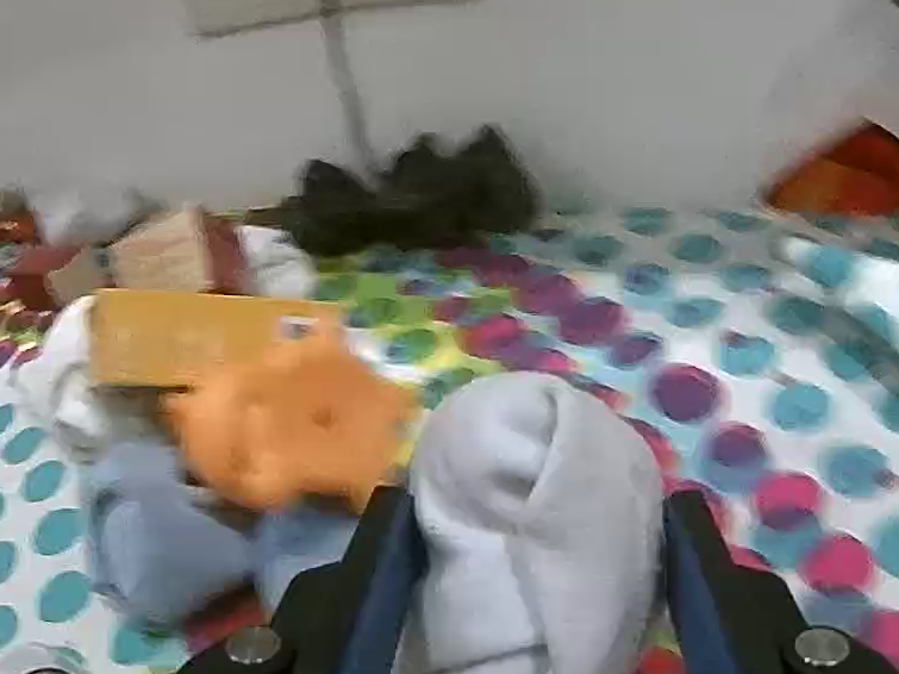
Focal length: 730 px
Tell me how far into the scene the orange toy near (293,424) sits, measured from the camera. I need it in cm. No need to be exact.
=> 17
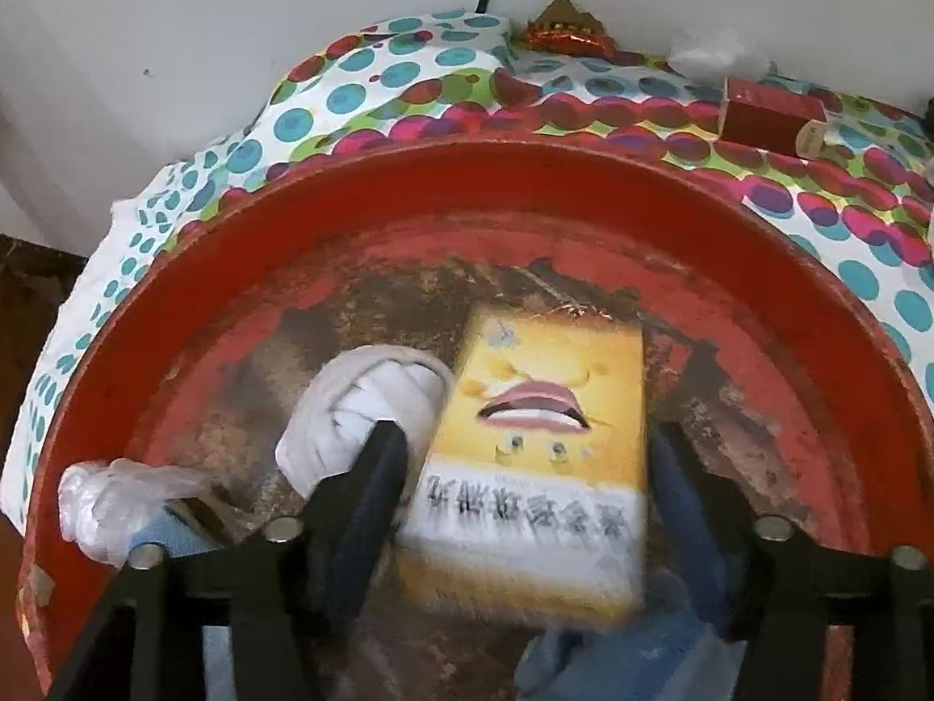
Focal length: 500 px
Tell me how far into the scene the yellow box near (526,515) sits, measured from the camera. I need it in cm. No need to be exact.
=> 10
